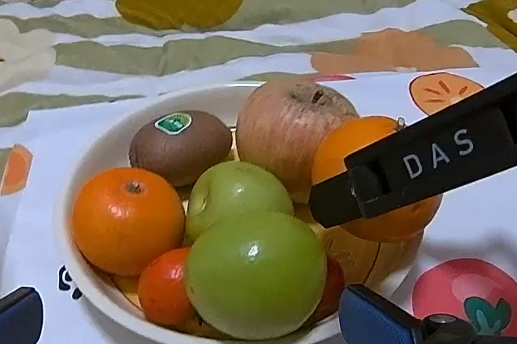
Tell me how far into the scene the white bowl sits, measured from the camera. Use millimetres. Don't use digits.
Three hundred twenty-nine millimetres.
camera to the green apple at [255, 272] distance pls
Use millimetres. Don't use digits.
One hundred seventy-seven millimetres.
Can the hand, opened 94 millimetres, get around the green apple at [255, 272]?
Yes.
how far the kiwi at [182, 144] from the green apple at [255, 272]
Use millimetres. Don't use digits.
One hundred sixteen millimetres.
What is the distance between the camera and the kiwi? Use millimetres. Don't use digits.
Two hundred seventy-six millimetres.
